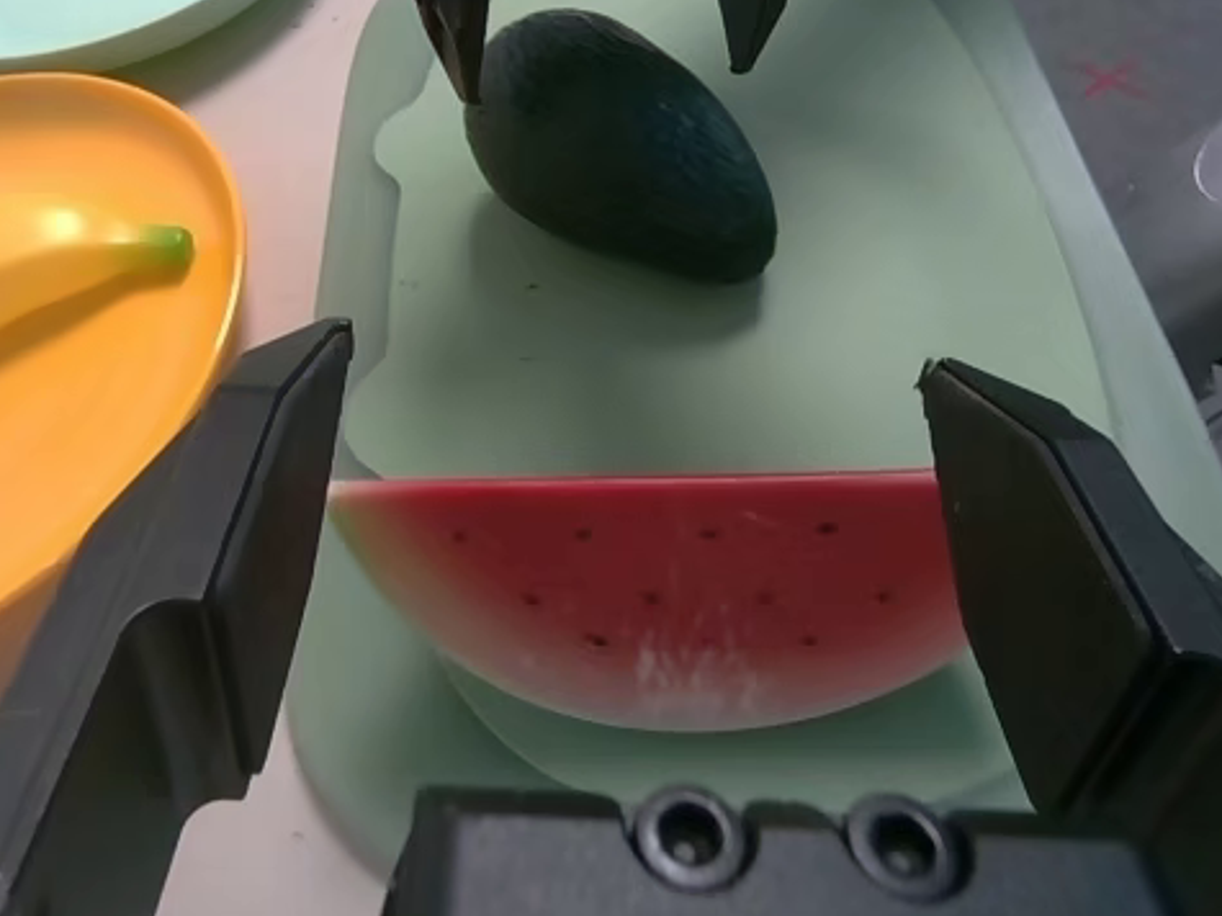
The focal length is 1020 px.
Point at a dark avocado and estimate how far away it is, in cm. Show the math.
Position in the image: (598, 137)
Edges: (597, 247), (662, 52)
Apparent span = √((662 - 597)² + (247 - 52)²) = 206 px
Actual span ≈ 5.3 cm
Depth = focal length × actual span / apparent span = 1020 × 5.3 / 206 = 26.2 cm
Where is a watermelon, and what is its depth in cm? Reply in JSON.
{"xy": [731, 600], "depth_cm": 15.4}
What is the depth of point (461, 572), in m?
0.157
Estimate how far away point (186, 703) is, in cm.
8.3
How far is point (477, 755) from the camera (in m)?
0.218
